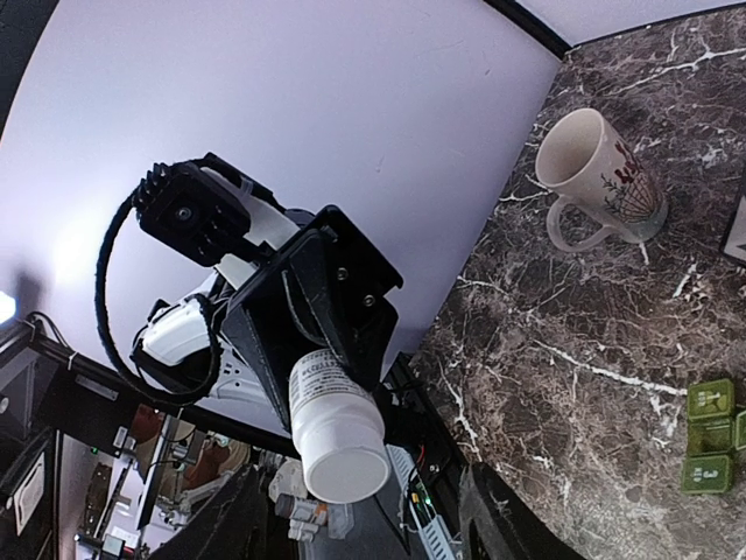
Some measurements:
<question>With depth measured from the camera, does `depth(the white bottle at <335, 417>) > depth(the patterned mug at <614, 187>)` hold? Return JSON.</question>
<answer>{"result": "no"}</answer>
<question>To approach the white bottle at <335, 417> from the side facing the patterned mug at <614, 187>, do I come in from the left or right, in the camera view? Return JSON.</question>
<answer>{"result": "right"}</answer>
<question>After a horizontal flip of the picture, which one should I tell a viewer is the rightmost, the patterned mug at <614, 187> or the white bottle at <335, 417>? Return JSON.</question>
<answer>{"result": "the white bottle"}</answer>
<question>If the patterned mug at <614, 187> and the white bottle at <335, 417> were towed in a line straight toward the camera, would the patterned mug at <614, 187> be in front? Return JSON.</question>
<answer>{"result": "no"}</answer>
